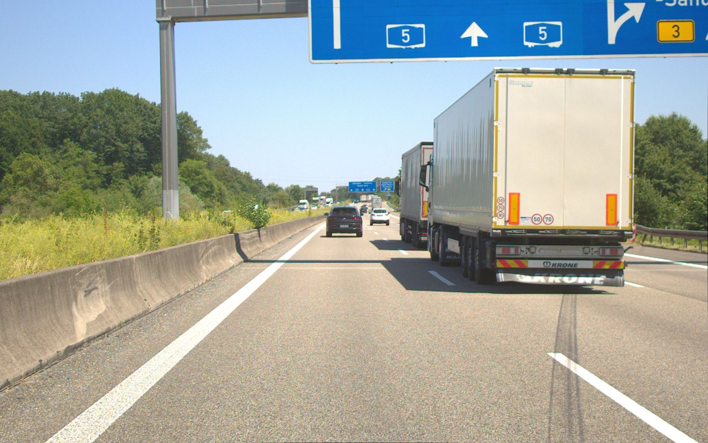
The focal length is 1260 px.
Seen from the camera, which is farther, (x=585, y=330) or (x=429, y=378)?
(x=585, y=330)

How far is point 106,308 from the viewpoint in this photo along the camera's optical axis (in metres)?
15.1

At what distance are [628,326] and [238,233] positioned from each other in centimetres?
1835

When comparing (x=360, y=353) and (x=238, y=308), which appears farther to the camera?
(x=238, y=308)

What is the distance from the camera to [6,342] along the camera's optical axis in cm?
1072

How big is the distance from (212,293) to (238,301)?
2.07m

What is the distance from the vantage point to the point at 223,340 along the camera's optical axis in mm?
14447

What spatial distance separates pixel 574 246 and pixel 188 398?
16.1 meters

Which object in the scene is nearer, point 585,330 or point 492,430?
point 492,430

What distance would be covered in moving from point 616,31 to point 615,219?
14238 mm

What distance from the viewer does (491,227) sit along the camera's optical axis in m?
24.6

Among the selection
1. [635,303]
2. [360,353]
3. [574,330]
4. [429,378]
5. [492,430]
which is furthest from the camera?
[635,303]

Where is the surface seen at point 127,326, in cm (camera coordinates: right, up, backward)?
(-276, -134, -1555)

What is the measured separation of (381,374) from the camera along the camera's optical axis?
11.7 meters

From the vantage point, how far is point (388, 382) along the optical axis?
1127 cm

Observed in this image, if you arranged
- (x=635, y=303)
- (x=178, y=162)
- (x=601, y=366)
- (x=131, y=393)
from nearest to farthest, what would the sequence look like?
(x=131, y=393) < (x=601, y=366) < (x=635, y=303) < (x=178, y=162)

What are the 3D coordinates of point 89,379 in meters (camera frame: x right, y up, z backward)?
(-2.31, -1.42, -11.13)

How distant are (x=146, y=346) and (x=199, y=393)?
3.64 meters

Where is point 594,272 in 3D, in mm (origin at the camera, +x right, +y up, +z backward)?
(4181, -942, -21709)

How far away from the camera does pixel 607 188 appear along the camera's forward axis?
845 inches

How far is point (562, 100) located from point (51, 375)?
40.6ft

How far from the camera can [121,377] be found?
11.3 meters

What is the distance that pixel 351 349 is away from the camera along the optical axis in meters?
13.7
